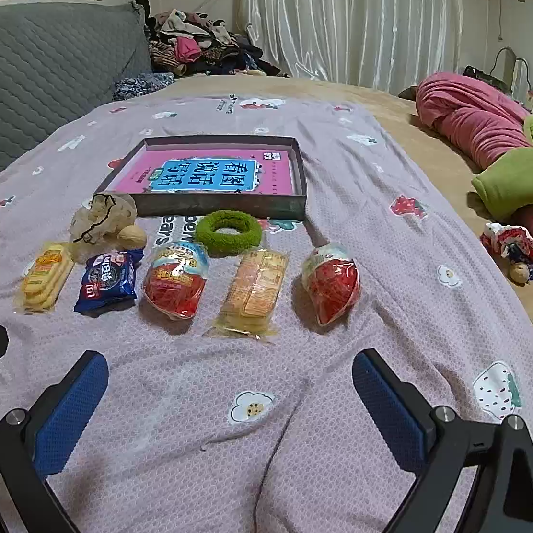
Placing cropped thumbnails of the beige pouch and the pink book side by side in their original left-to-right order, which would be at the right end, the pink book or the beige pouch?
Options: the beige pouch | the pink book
the pink book

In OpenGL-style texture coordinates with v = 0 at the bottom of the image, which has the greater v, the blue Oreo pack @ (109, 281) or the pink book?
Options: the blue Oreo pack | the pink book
the pink book

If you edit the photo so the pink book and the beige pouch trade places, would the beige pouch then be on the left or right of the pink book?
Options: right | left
right

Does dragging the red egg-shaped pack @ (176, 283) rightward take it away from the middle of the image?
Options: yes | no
no

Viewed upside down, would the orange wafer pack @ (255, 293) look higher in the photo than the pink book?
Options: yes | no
yes

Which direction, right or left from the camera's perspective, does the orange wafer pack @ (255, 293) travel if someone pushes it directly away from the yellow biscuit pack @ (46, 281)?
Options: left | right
right

